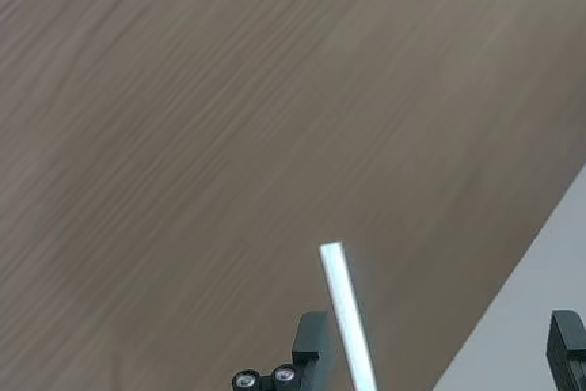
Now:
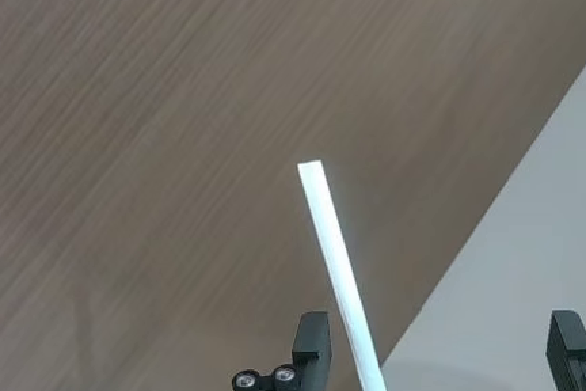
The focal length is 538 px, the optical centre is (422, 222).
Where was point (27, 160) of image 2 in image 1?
[88, 238]
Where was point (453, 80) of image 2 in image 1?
[463, 170]
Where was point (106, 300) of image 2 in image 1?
[138, 366]
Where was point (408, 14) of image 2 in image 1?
[421, 112]
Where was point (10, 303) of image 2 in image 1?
[56, 365]
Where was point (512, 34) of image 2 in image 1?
[517, 128]
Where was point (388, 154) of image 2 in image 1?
[402, 236]
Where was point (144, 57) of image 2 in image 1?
[191, 152]
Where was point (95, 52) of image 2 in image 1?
[153, 148]
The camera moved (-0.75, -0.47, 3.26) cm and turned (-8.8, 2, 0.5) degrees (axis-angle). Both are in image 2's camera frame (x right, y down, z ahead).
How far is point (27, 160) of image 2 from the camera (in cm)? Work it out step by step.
In image 1: (88, 238)
Lens distortion: small
Corrected for the turn = (88, 238) rotated by (8.8, -2, -0.5) degrees = (59, 158)
Shift in x = 59 - 27 = 32 px
Pixels from centre = 59 - 422 = -363 px
Depth = (focal length * move right - pixels from centre * move ahead) / shift = (538 * (-0.75) - (-363) * 3.26) / 32 = (-403.5 - (-1183.38)) / 32 = 779.88 / 32 = 24.4 cm
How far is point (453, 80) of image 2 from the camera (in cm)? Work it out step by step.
In image 1: (463, 170)
Lens distortion: small
Corrected for the turn = (463, 170) rotated by (8.8, -2, -0.5) degrees = (444, 85)
Shift in x = 444 - 453 = -9 px, too small to triangulate
Depth ~ 51.6 cm
